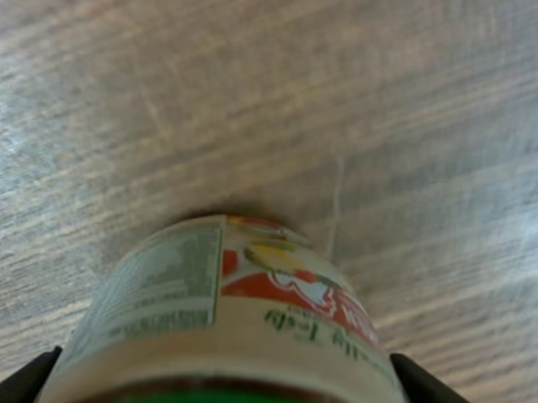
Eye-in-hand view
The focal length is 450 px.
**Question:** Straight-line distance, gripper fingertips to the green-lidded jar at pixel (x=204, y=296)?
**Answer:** About 1.1 in from the green-lidded jar at pixel (x=204, y=296).

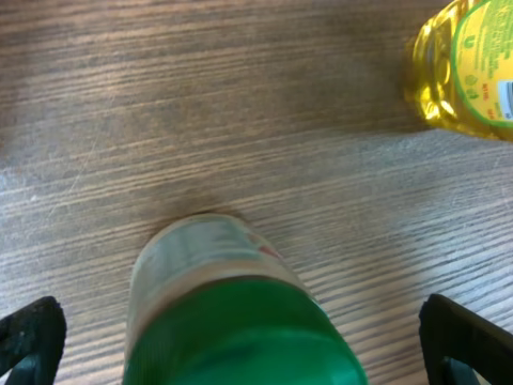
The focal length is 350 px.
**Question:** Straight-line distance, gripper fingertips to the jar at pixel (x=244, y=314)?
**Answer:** About 0.5 in from the jar at pixel (x=244, y=314).

